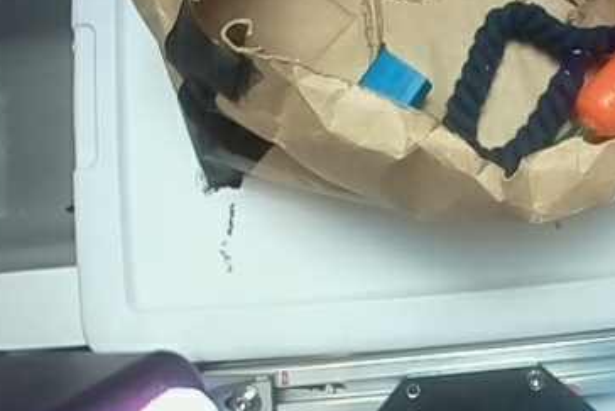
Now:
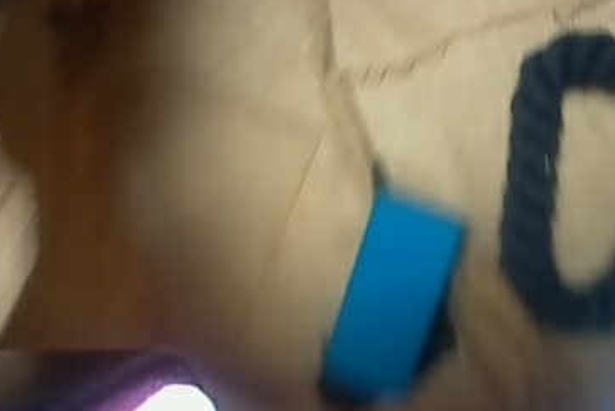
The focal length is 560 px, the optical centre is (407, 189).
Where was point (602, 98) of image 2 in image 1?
[530, 51]
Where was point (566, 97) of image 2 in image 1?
[509, 44]
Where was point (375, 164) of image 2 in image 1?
[382, 46]
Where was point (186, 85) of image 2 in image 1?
out of view
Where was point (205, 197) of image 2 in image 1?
[264, 35]
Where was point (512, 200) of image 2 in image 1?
[460, 87]
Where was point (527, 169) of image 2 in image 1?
[475, 71]
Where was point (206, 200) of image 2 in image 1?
[265, 37]
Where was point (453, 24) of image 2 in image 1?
out of view
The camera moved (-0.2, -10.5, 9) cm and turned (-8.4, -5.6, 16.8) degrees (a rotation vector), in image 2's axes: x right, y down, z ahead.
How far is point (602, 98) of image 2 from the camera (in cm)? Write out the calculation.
Match in image 1: (530, 51)
Lens distortion: small
Without the rotation = (530, 51) rotated by (8.4, 5.6, -16.8) degrees = (535, -85)
Parallax in y = -85 - 98 = -183 px
Pixels from centre = -85 - 189 = -274 px
Depth = (focal length · move down - pixels from centre · move ahead) / parallax = (560 · (-10.5) - (-274) · 9) / (-183) = (-5880 - (-2466)) / (-183) = -3414 / (-183) = 18.7 cm
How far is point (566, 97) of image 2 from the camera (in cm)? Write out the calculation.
Match in image 1: (509, 44)
Lens distortion: small
Without the rotation = (509, 44) rotated by (8.4, 5.6, -16.8) degrees = (510, -85)
Parallax in y = -85 - 97 = -182 px
Pixels from centre = -85 - 189 = -274 px
Depth = (focal length · move down - pixels from centre · move ahead) / parallax = (560 · (-10.5) - (-274) · 9) / (-182) = (-5880 - (-2466)) / (-182) = -3414 / (-182) = 18.8 cm
